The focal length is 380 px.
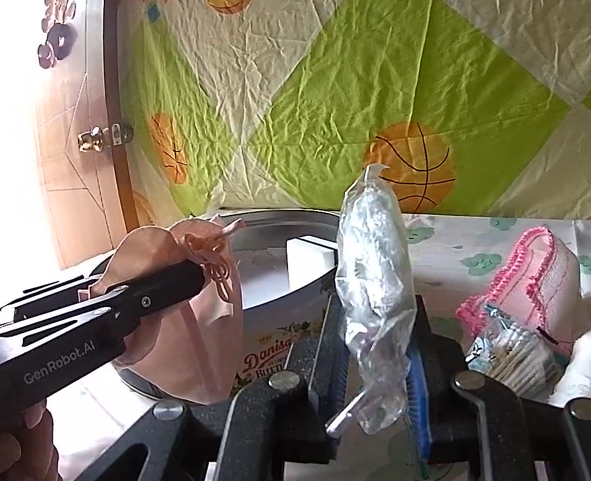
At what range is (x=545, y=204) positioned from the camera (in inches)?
17.84

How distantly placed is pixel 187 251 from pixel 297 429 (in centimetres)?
14.1

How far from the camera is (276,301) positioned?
0.230 m

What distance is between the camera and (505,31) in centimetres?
38.0

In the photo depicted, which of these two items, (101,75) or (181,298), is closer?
(181,298)

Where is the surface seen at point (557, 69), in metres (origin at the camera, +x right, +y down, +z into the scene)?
(0.325, -0.217, 0.360)

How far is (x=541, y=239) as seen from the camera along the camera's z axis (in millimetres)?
226

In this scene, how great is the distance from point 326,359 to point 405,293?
0.085 ft

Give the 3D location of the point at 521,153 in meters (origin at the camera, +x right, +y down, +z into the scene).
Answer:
(0.303, -0.117, 0.440)

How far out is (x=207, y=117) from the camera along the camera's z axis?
731 millimetres

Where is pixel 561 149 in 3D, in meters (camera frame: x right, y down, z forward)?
(0.351, -0.119, 0.407)

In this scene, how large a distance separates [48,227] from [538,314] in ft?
5.607

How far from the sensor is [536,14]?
347 millimetres

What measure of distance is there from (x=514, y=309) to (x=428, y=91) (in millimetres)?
364

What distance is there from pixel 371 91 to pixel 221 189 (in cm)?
39.4

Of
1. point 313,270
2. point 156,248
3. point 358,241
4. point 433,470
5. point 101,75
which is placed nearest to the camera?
point 358,241

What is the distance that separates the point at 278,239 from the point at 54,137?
1118 mm

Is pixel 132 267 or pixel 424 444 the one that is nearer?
pixel 424 444

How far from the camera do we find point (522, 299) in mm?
213

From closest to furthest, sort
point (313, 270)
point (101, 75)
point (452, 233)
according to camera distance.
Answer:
1. point (313, 270)
2. point (452, 233)
3. point (101, 75)

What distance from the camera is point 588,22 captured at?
0.311m

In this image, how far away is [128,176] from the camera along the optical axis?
36.89 inches

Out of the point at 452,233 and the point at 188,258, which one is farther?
the point at 452,233
